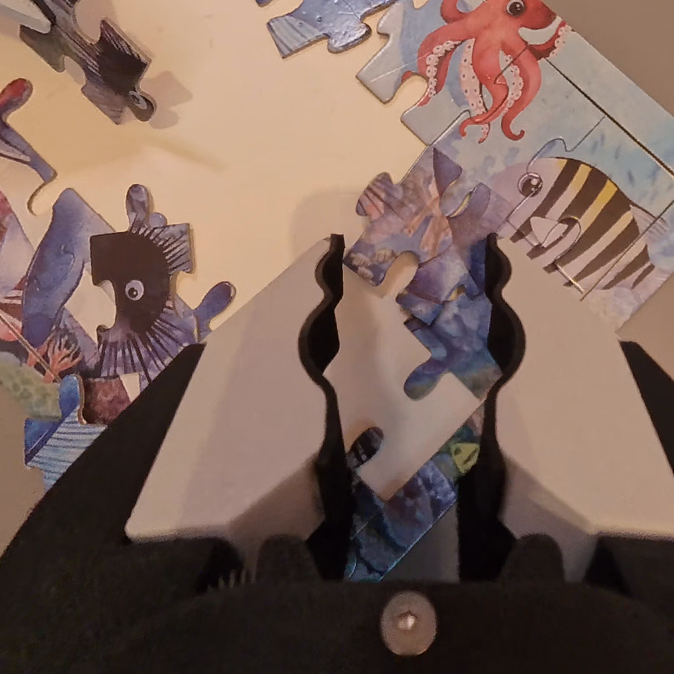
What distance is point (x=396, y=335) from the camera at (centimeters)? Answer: 15.8 centimeters
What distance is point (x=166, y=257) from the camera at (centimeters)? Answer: 17.3 centimeters
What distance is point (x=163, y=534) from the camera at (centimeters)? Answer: 6.9 centimeters
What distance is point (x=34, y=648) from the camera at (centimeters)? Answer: 6.0 centimeters
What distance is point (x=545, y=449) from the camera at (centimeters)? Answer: 7.0 centimeters
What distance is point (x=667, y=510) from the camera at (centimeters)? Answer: 6.1 centimeters
